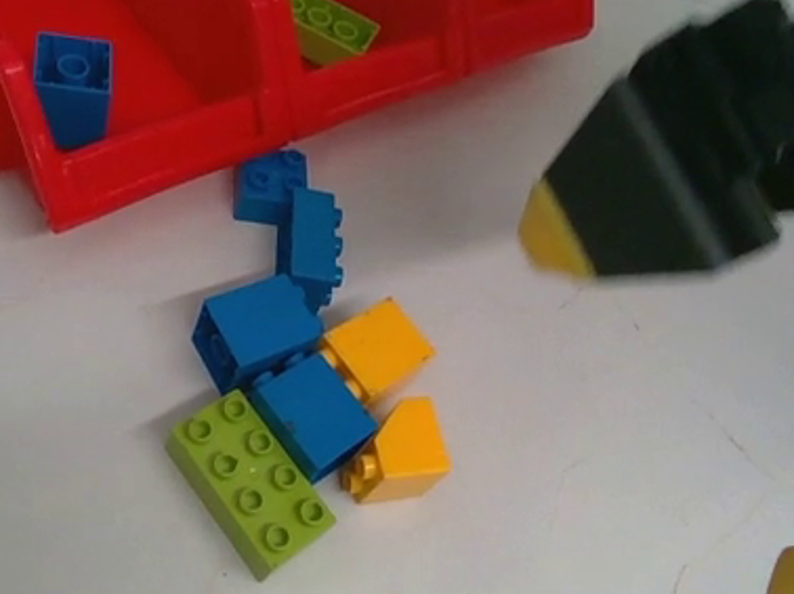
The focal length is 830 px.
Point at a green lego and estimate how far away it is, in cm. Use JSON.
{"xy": [339, 34], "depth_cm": 44.0}
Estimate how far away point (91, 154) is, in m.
0.324
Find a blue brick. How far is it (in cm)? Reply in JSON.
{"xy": [259, 324], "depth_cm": 32.4}
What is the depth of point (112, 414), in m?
0.319
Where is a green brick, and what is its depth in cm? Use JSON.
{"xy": [244, 477], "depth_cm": 30.0}
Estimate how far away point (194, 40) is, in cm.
39.5
